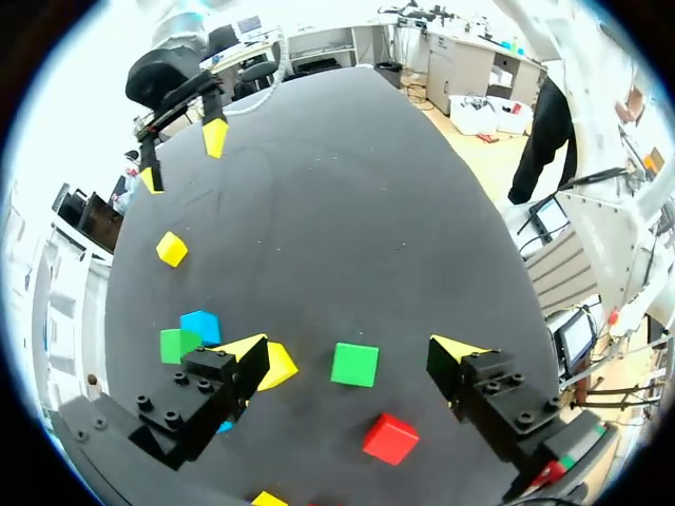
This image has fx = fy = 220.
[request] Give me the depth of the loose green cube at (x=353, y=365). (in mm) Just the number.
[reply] 146
